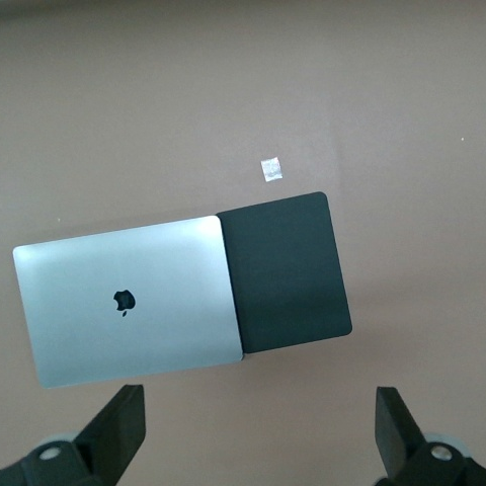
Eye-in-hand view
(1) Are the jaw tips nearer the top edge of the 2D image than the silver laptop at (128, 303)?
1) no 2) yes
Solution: 1
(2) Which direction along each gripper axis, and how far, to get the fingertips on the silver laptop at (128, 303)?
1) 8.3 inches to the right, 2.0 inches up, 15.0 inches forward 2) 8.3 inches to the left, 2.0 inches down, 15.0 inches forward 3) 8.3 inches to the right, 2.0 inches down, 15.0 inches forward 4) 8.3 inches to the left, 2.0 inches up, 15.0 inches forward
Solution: 2
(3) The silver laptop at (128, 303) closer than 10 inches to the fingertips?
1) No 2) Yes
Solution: 1
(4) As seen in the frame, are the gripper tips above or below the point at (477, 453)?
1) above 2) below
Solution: 1
